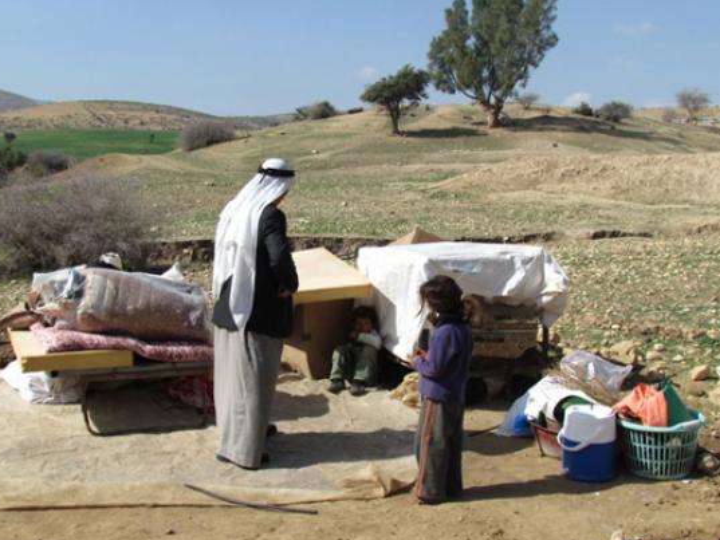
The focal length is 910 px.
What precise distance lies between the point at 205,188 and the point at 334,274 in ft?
69.5

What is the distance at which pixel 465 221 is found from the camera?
19162 millimetres

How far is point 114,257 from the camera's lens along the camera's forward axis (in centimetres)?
765

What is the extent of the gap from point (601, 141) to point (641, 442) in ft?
165

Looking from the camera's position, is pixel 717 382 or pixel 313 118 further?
pixel 313 118

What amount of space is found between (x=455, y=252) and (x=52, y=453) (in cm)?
327

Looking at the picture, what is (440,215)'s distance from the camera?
20.6 meters

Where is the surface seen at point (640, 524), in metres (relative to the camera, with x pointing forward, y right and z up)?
(4.85, 1.49, -1.35)

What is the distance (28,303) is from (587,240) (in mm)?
12107

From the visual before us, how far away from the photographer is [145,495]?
5.18 metres

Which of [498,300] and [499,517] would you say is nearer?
[499,517]

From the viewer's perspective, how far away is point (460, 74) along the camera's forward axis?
57.5 meters

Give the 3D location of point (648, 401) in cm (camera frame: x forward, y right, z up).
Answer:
(561, 177, -81)

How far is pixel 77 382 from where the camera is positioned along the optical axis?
690cm

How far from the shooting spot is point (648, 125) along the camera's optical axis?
67.6m

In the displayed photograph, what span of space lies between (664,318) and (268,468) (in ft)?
18.0

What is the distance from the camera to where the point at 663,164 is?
91.5ft

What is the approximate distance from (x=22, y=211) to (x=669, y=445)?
12.7 m

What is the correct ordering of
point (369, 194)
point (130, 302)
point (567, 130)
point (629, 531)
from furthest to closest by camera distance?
point (567, 130) > point (369, 194) > point (130, 302) > point (629, 531)

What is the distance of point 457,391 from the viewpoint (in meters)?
5.21

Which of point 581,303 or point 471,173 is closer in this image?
point 581,303

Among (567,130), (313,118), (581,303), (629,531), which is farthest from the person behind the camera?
(313,118)

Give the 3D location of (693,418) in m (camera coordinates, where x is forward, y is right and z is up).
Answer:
(5.67, 2.07, -0.92)
